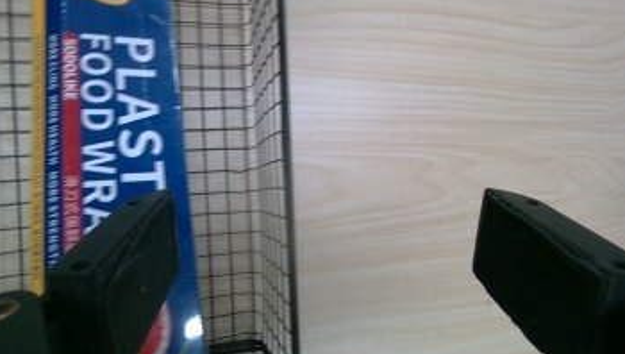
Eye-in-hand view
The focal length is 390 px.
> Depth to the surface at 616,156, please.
35.4 cm from the camera.
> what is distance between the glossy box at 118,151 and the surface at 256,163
I'd say 11.9 cm.
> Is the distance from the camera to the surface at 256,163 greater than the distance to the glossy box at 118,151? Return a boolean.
True
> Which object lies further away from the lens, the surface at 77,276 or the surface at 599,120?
The more distant is the surface at 599,120.
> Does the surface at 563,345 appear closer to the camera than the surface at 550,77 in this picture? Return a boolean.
True
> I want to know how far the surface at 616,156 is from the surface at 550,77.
About 9.7 cm apart.
